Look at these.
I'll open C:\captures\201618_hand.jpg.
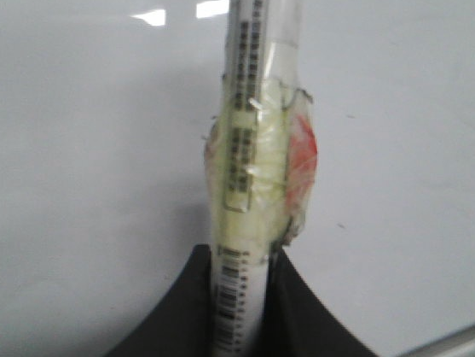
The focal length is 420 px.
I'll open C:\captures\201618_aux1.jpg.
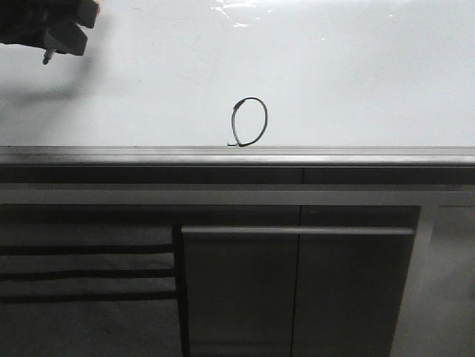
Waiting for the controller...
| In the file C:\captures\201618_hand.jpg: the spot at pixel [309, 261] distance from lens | 182 mm. |
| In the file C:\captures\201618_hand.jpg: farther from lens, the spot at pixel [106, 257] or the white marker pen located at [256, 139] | The spot at pixel [106, 257]. |
